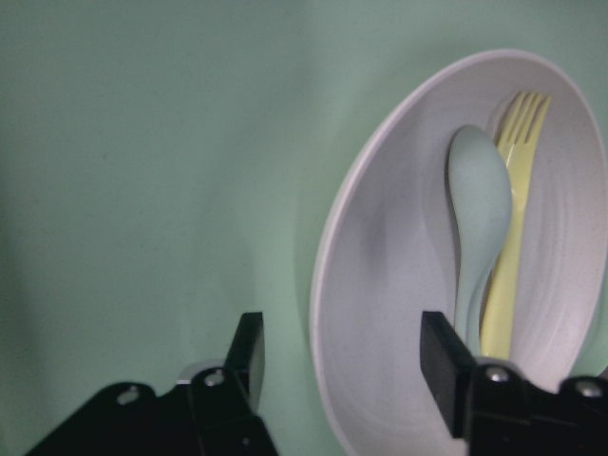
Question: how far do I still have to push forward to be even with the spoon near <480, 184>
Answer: 3.7 cm

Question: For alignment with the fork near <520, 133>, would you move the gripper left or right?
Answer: Right

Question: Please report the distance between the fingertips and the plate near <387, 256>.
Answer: 4.1 cm

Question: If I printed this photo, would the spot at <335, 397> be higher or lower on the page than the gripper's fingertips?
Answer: Lower

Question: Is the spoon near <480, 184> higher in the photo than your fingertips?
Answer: Yes

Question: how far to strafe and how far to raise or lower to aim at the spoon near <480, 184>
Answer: 5.7 cm right, 5.0 cm up

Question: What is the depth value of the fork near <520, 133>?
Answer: 20.7 cm

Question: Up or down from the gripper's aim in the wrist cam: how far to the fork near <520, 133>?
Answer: 7.1 cm up

